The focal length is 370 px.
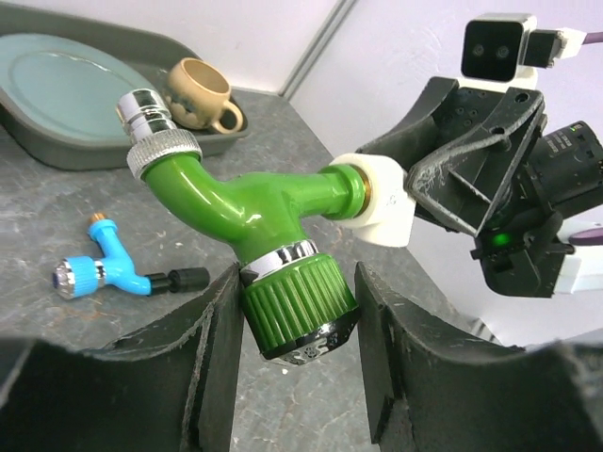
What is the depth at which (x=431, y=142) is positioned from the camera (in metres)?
0.263

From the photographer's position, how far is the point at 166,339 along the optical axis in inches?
3.08

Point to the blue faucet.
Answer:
(99,273)

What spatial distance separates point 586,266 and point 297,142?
617mm

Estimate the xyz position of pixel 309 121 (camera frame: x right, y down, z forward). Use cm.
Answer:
(0.6, -27.5, 95.9)

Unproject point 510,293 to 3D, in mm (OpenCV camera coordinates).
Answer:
(186, 61, 336)

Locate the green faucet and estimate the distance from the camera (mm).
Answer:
(245, 202), 128 mm

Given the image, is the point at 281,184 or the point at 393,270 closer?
the point at 281,184

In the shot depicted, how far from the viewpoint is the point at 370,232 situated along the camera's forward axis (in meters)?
0.207

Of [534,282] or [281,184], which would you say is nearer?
[281,184]

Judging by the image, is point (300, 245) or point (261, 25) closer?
point (300, 245)

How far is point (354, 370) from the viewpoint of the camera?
50.1cm

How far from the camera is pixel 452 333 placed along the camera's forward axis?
3.16 inches

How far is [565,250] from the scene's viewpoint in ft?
1.050

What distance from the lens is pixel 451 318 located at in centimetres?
73.8

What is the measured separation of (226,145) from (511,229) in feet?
1.453

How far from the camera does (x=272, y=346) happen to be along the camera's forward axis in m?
0.117

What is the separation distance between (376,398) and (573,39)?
28.1 cm

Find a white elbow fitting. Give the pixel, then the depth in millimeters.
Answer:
[377,202], 180 millimeters

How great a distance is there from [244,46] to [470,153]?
700mm
